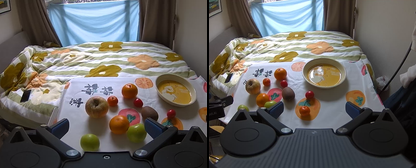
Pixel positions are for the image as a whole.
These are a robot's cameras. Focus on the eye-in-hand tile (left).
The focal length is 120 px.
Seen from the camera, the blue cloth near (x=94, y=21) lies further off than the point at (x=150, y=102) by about 43.9 inches.
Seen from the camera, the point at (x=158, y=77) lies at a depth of 18.7 inches.
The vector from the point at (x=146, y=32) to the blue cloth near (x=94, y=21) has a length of 29.8 inches.
